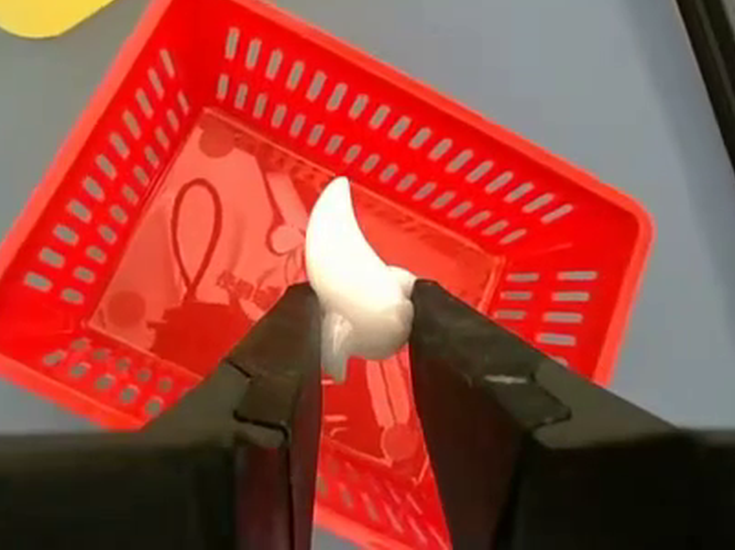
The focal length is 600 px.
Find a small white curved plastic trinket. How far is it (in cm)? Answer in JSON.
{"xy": [349, 272], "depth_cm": 10.3}
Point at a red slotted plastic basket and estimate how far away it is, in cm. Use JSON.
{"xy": [87, 257], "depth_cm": 17.2}
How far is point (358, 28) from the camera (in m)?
0.230
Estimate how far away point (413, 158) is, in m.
0.186
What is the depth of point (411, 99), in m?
0.165
